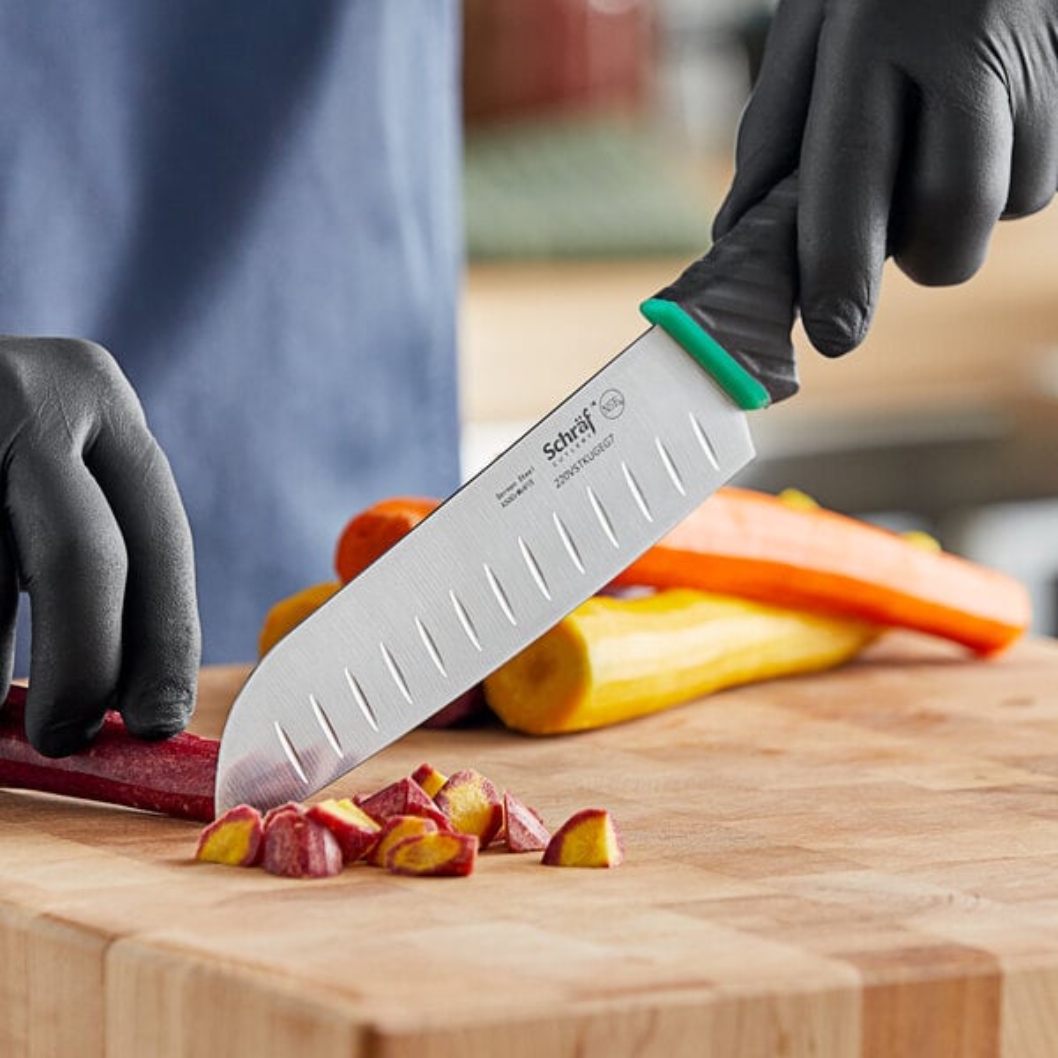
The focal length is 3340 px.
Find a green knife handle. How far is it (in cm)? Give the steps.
Position in the image: (741, 304)
Edges: (727, 392), (787, 177)
Size in the image = √((787 - 727)² + (392 - 177)²) = 223 px
Actual size ≈ 5.8 cm
Distance from the camera = focal length × actual size / size in the image = 3340 × 5.8 / 223 = 86.9 cm
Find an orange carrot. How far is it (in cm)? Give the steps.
Position in the image: (787, 566)
Edges: (353, 519), (1025, 593)
Size in the image = √((1025 - 353)² + (593 - 519)²) = 676 px
Actual size ≈ 21.8 cm
Distance from the camera = focal length × actual size / size in the image = 3340 × 21.8 / 676 = 107.7 cm
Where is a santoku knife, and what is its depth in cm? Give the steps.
Position in the image: (529, 526)
Edges: (217, 806), (794, 277)
Size in the image = √((794 - 217)² + (806 - 277)²) = 783 px
Actual size ≈ 19.9 cm
Distance from the camera = focal length × actual size / size in the image = 3340 × 19.9 / 783 = 84.9 cm
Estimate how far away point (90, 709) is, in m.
0.854
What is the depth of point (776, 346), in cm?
86.2
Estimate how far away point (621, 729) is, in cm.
98.3
